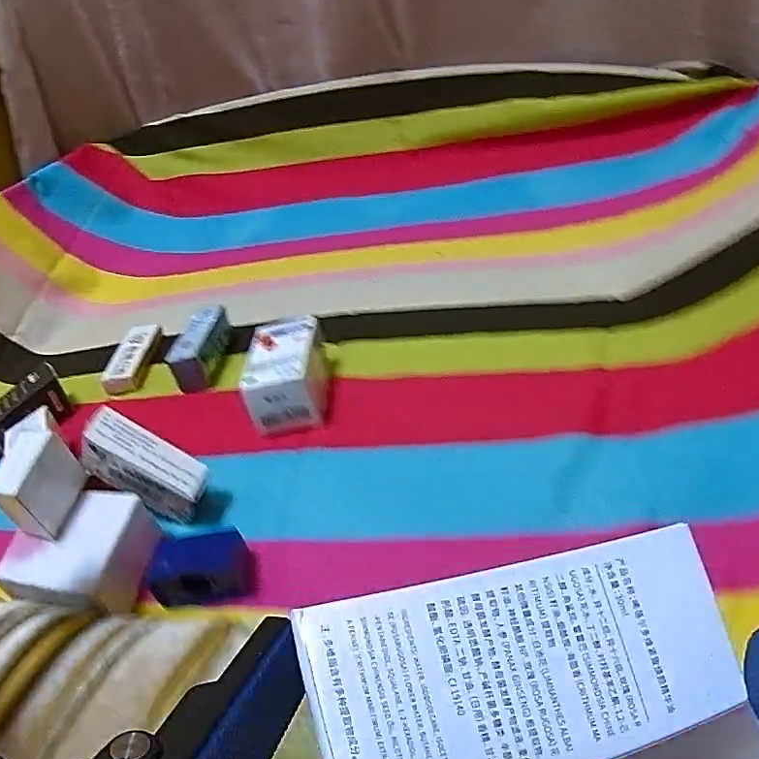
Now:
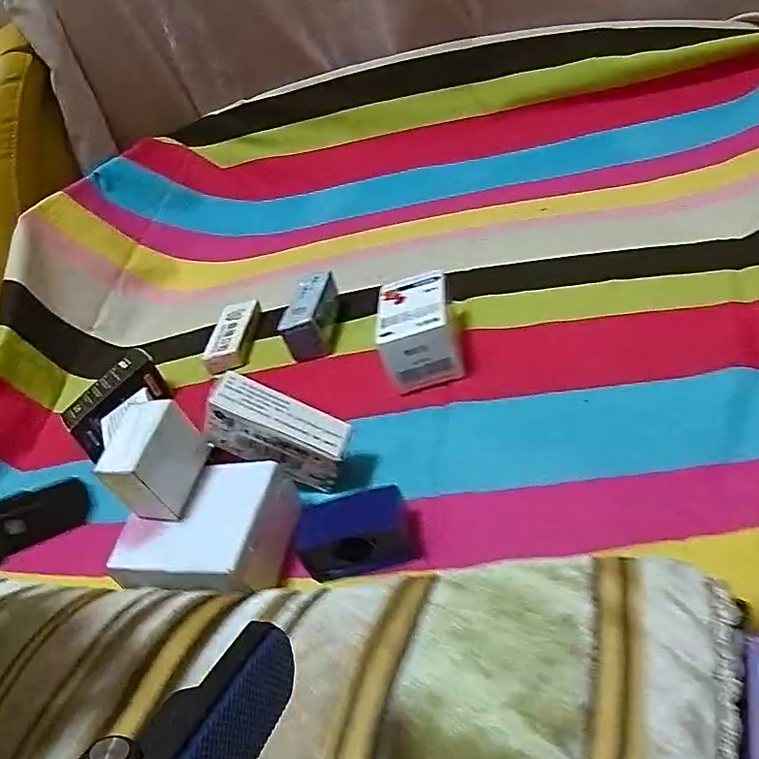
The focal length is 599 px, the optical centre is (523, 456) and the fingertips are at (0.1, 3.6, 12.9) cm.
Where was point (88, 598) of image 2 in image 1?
out of view
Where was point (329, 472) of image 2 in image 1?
[185, 509]
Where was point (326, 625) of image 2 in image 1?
[145, 658]
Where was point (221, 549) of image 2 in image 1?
[86, 572]
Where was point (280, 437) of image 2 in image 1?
[142, 473]
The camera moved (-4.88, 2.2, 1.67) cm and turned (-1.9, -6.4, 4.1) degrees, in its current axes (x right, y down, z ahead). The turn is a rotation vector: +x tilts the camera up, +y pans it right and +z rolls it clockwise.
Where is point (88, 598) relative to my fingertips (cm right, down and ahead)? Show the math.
Same point in image 1: out of view, so can't triangulate
Depth by eye ≈ 21.6 cm
Right of the camera ≈ -20.0 cm
Down from the camera ≈ 6.5 cm
Offset = (right, down, depth) − fingertips = (-20.0, 6.5, 21.6) − (0.1, 3.6, 12.9) = (-20.1, 2.9, 8.7) cm
Between the fingers? no
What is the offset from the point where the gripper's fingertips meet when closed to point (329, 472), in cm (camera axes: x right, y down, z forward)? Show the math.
Same point in image 1: (185, 509)
Lens distortion: too large to triangulate
Depth by eye ≈ 28.2 cm
Right of the camera ≈ -9.5 cm
Down from the camera ≈ 0.8 cm
Offset = (right, down, depth) − fingertips = (-9.5, 0.8, 28.2) − (0.1, 3.6, 12.9) = (-9.6, -2.8, 15.3) cm
Between the fingers? no
